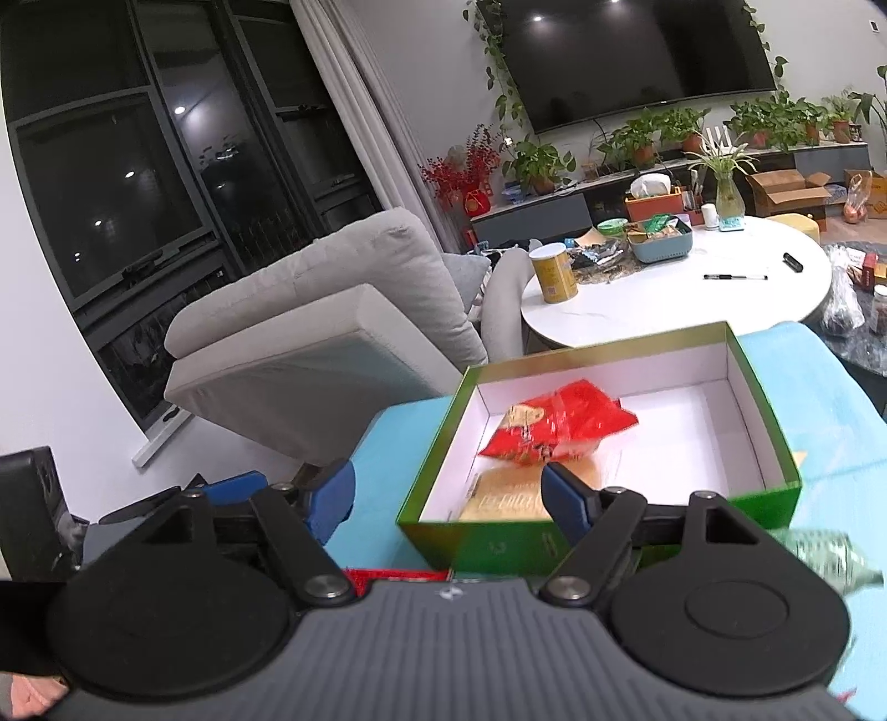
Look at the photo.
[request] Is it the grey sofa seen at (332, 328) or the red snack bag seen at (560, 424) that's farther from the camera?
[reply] The grey sofa.
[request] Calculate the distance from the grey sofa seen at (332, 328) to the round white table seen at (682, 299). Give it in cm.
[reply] Approximately 63.2 cm.
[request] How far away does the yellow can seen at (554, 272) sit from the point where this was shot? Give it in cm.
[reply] Approximately 86.9 cm.
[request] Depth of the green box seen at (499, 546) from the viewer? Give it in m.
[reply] Approximately 0.267 m.
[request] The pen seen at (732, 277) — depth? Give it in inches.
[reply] Approximately 26.9 in.
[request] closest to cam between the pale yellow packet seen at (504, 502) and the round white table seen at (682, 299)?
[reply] The pale yellow packet.
